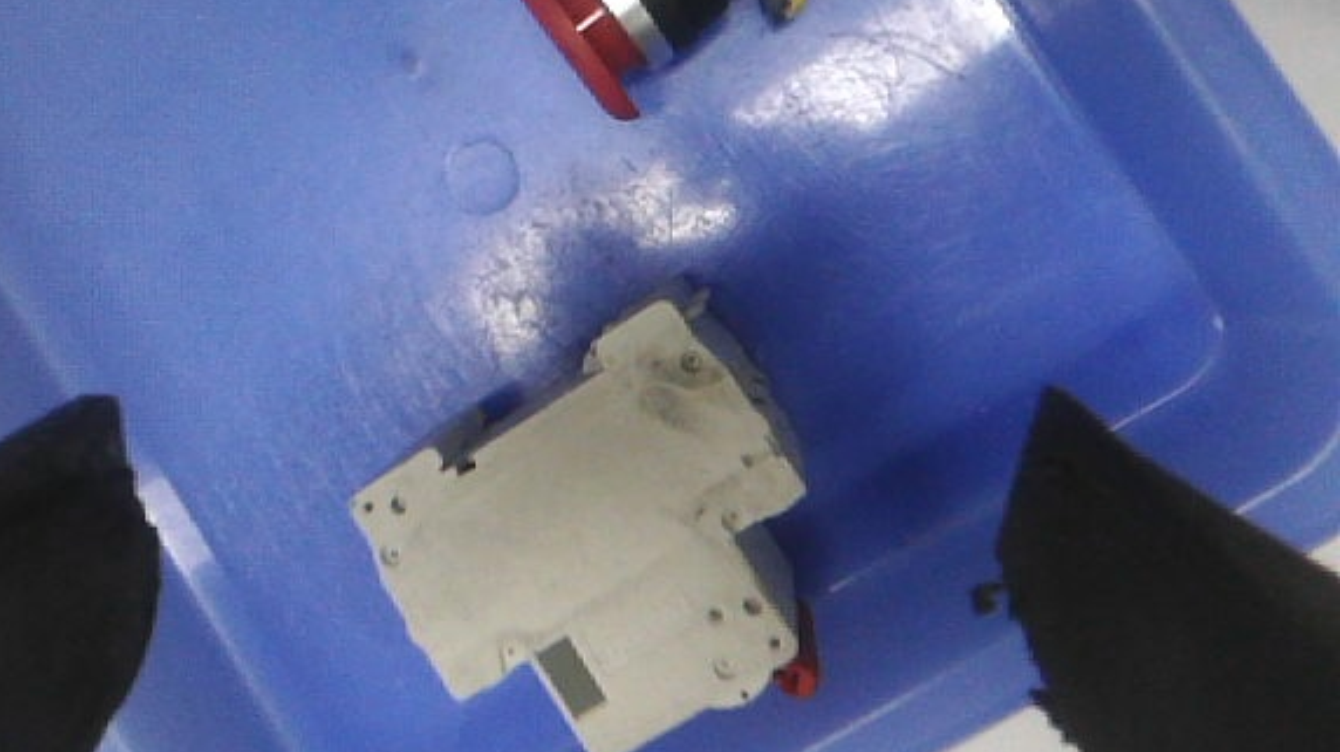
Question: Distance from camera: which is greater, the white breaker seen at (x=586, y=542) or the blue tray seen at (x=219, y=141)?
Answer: The blue tray

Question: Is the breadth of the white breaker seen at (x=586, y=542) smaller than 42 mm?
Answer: Nope

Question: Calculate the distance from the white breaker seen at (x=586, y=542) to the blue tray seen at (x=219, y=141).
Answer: About 0.120 m

